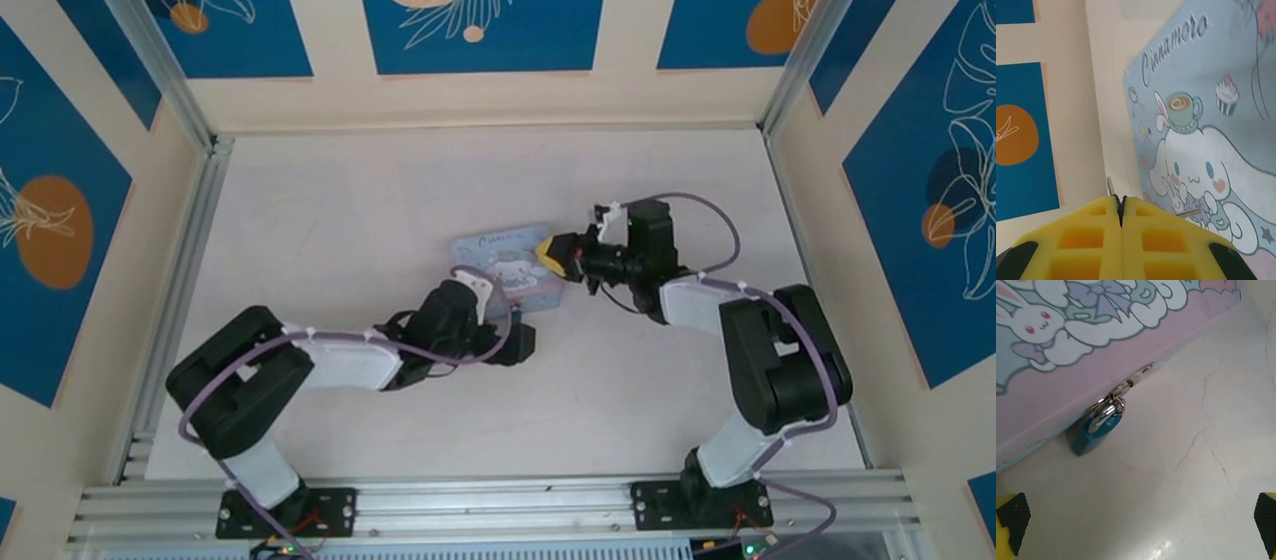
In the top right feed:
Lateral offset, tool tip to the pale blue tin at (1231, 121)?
Roughly 9 centimetres to the right for the pale blue tin at (1231, 121).

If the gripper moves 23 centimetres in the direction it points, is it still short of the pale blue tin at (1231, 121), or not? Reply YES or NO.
NO.

